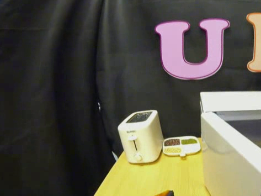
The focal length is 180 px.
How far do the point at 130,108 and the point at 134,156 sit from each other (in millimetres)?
317

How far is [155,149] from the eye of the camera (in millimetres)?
595

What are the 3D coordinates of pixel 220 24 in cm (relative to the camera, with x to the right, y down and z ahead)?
(33.4, -37.0, 62.0)

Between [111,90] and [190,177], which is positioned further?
[111,90]

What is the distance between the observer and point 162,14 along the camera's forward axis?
28.20 inches

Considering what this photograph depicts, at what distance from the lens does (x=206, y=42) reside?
66.2 centimetres

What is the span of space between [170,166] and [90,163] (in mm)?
443

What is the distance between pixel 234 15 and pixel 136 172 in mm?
795

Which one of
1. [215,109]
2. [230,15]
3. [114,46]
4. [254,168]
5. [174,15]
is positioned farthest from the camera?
[114,46]

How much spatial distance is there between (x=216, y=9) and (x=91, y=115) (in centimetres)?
76.7

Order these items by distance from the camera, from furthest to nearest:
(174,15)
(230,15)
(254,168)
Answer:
(174,15) → (230,15) → (254,168)

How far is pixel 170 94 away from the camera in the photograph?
0.766 meters

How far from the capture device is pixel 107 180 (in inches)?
20.53

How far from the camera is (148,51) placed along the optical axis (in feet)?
2.516

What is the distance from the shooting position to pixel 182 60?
0.719 m

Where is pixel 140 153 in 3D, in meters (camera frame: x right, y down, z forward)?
(0.024, 0.211, 0.579)

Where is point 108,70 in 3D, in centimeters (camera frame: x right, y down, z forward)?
(-11.3, -14.5, 83.9)

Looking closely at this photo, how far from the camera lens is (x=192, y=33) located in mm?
680

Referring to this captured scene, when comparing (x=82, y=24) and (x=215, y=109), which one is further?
(x=82, y=24)

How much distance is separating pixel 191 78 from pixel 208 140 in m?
0.459

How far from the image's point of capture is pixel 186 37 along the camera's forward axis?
2.274ft

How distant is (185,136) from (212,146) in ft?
1.655

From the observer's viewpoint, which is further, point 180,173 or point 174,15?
point 174,15
